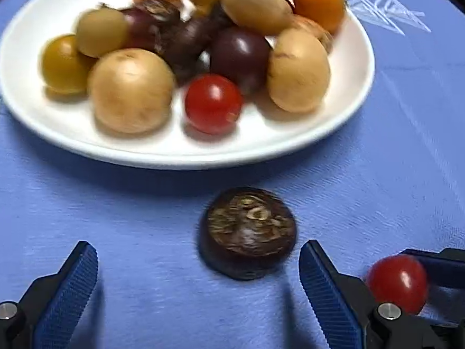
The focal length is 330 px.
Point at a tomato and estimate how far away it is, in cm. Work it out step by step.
Pixel: (213, 99)
Edge pixels: (205, 133), (220, 75)
Apparent size = sqrt((220 - 205)**2 + (133 - 75)**2) = 60 px
Physical size ~ 3.0 cm
Depth = focal length * physical size / apparent size = 330 * 3.0 / 60 = 16.5 cm
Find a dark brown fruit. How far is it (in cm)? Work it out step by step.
Pixel: (249, 230)
Edge pixels: (205, 212), (288, 254)
Apparent size = sqrt((288 - 205)**2 + (254 - 212)**2) = 93 px
Physical size ~ 3.9 cm
Depth = focal length * physical size / apparent size = 330 * 3.9 / 93 = 13.8 cm
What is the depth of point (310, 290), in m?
0.104
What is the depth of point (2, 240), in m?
0.141
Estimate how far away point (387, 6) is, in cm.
31.0
